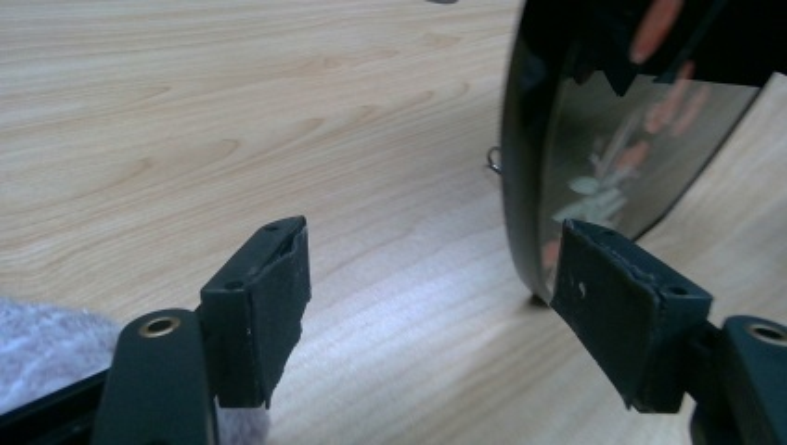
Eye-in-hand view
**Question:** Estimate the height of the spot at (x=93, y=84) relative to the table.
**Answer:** 0.0 centimetres

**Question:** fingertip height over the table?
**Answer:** 5.4 centimetres

